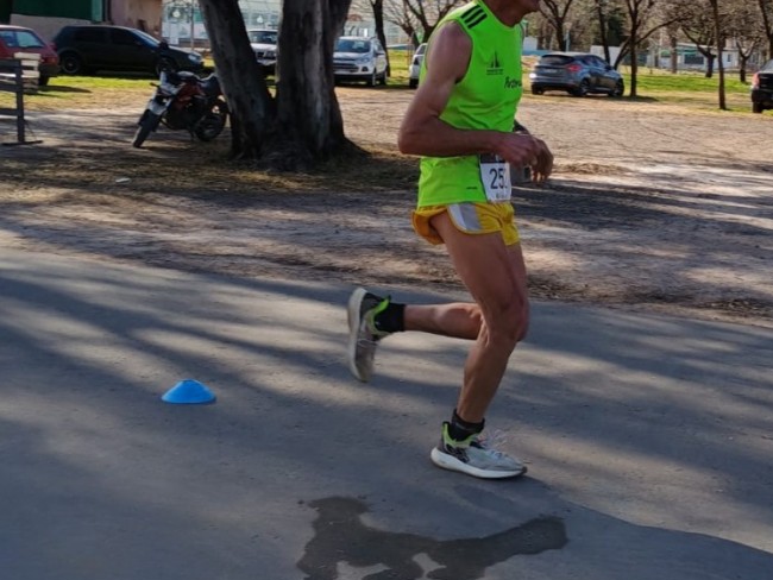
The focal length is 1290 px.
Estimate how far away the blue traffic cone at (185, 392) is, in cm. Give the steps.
Edges: (162, 395), (215, 394)
Actual span ≈ 22.1 cm
Span in pixels = sqrt((215 - 162)^2 + (395 - 394)^2) = 53 px
Distance from the camera = focal length * actual span / span in pixels = 1290 * 22.1 / 53 = 537.9 cm
